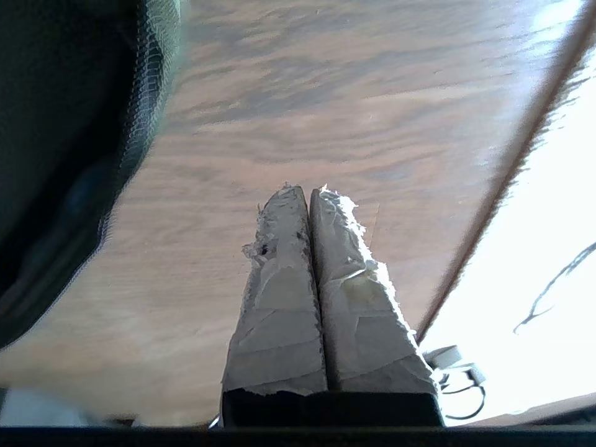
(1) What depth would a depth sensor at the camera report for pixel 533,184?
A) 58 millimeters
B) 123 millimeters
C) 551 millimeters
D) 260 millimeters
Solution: C
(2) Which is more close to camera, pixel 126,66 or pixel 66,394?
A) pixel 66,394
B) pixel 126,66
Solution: B
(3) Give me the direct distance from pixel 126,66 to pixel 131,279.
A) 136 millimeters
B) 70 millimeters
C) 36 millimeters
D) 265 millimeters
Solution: D
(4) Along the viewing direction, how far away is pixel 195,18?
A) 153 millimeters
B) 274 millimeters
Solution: B
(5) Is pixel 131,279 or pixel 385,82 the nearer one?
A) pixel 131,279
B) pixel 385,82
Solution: B
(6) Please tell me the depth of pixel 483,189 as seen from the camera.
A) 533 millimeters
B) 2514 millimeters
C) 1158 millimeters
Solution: A
